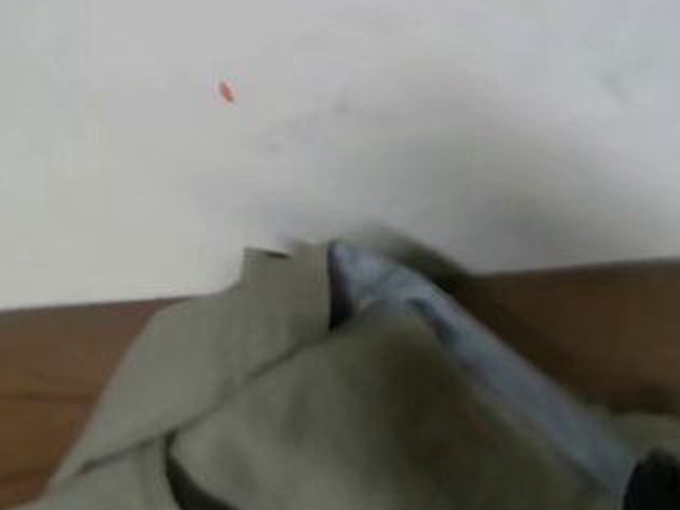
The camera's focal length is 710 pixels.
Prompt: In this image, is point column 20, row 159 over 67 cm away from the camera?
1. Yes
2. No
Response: 2

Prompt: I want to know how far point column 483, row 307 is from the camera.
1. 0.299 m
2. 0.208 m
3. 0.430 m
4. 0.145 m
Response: 3

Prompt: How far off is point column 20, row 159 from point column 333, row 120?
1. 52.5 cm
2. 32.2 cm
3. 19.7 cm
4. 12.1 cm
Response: 3

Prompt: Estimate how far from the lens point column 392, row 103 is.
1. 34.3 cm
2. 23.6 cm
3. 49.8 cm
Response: 1

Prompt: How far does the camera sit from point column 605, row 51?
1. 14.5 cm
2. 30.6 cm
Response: 2

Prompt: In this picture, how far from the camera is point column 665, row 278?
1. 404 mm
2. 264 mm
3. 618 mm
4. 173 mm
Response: 1

